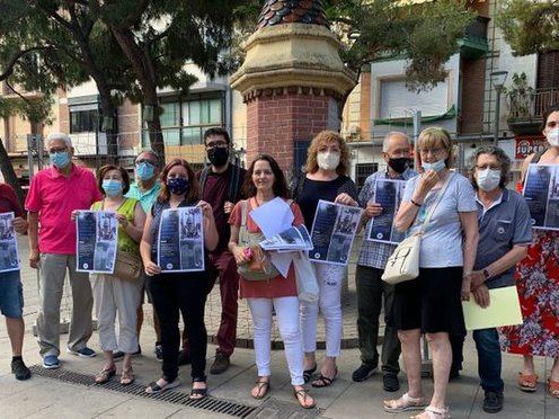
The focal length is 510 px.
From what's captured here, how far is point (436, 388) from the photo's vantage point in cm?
325

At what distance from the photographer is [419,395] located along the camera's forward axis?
3.50 metres

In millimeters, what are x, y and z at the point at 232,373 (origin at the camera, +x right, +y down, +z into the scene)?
(-388, 1358, 4215)

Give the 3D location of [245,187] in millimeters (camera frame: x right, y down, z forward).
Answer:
(-261, -166, 3852)

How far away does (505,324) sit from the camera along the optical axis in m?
3.29

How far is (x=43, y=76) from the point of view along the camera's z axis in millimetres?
16530

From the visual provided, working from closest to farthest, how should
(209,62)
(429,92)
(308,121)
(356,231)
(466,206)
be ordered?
1. (466,206)
2. (356,231)
3. (308,121)
4. (209,62)
5. (429,92)

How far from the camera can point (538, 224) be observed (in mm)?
3649

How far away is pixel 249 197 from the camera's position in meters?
3.79

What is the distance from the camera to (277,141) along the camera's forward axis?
5.38 metres

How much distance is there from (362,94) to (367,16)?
814cm

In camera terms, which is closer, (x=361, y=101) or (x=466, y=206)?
(x=466, y=206)

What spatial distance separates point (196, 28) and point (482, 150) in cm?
1094

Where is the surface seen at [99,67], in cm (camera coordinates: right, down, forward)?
(-500, -396, 1402)

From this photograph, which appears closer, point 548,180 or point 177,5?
point 548,180

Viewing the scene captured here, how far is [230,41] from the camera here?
14.0 meters

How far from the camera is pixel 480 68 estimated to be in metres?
19.4

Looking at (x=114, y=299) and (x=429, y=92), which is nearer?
(x=114, y=299)

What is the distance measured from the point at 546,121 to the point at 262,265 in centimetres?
228

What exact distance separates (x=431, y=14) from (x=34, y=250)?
1183cm

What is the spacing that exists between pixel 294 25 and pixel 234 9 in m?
7.44

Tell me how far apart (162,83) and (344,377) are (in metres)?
12.7

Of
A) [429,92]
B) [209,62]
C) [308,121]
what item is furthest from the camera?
[429,92]
